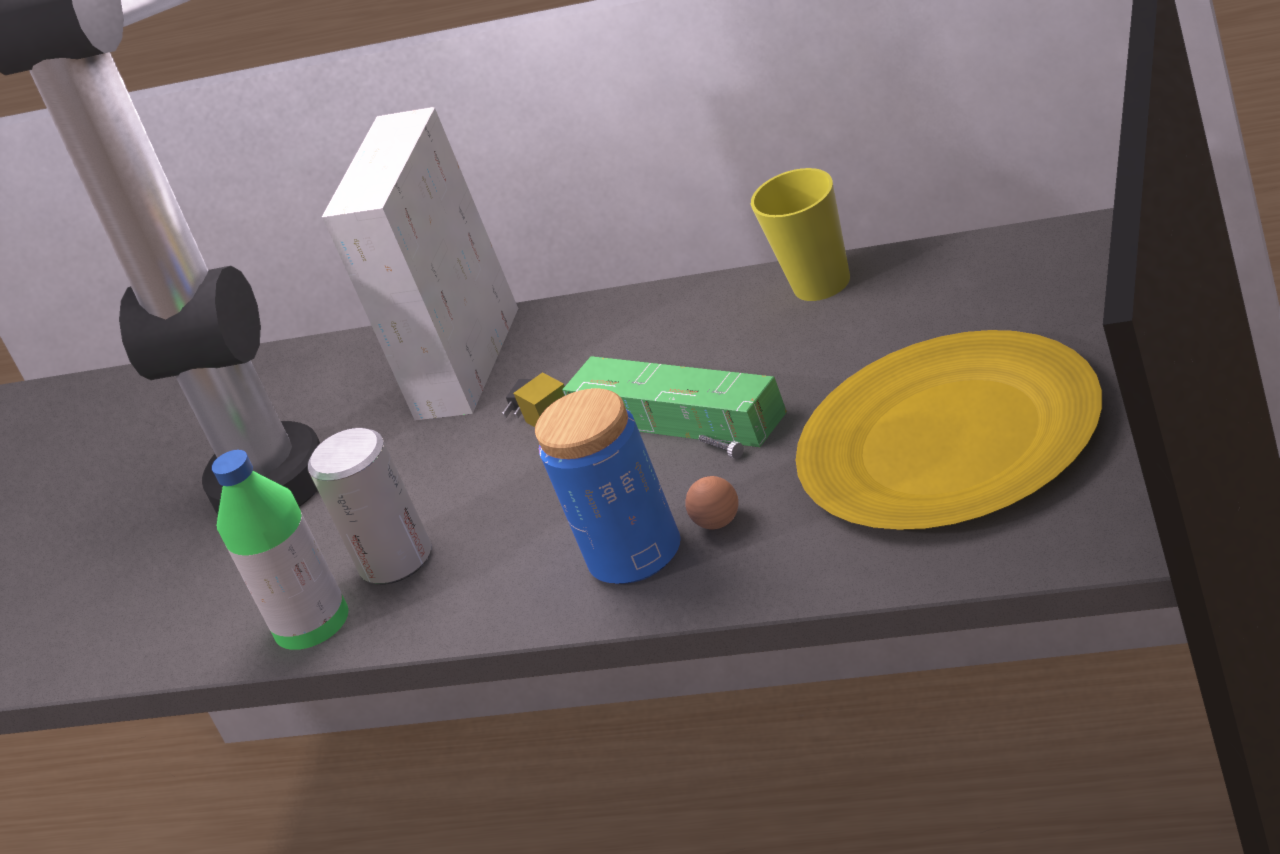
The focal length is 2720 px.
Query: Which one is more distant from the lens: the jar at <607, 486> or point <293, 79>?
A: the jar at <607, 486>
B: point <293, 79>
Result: B
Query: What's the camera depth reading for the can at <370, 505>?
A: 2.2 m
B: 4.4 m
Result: A
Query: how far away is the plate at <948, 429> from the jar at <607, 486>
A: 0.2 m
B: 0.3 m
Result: B
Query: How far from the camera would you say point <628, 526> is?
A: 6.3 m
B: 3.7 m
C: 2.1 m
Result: C
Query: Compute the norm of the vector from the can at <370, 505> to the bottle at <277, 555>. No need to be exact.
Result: 0.1 m.
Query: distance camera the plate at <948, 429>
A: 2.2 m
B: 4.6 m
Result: A
